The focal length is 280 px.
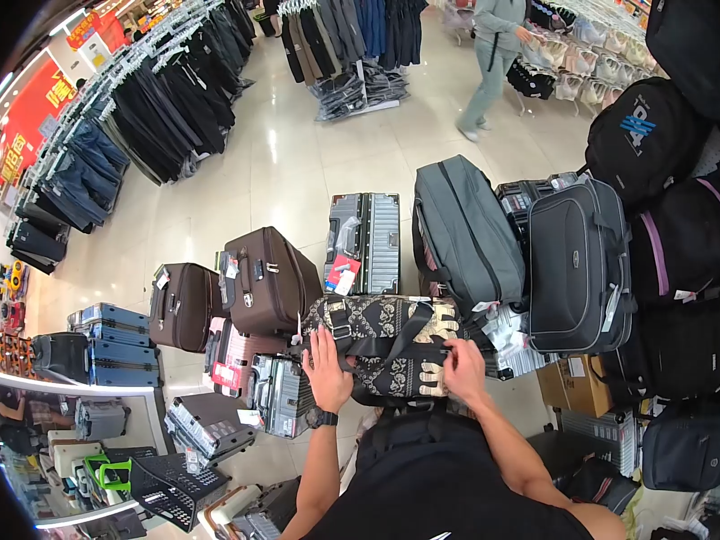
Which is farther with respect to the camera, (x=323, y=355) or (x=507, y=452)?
(x=323, y=355)

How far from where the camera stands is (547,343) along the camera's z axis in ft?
2.216

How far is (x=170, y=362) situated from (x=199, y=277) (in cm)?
94.2

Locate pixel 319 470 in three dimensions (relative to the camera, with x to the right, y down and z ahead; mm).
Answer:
(-84, 379, 422)

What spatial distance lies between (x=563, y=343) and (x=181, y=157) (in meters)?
2.729

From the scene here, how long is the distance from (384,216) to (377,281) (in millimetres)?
257

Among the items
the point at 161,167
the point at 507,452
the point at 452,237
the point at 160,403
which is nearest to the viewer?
the point at 507,452

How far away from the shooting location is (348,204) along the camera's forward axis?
3.458 ft

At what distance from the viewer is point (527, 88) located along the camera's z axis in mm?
1520

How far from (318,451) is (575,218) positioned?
2.806ft

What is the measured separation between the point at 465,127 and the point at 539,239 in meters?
1.502

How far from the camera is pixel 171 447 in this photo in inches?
52.31

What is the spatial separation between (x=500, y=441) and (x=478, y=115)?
7.001 ft

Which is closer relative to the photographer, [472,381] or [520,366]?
[472,381]

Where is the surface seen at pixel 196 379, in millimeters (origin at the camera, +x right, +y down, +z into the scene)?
(-1098, 712, 1492)

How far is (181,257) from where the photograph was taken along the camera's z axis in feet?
6.053

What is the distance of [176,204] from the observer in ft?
6.619

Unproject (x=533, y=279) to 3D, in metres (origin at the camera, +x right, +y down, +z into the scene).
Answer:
(0.566, 0.028, 0.777)

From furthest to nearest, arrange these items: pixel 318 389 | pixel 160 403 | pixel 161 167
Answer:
pixel 161 167 → pixel 160 403 → pixel 318 389

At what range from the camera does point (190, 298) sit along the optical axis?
104.8 centimetres

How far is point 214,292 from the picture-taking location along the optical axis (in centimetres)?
117.2

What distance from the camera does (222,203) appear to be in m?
1.972

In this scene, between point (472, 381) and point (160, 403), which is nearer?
point (472, 381)
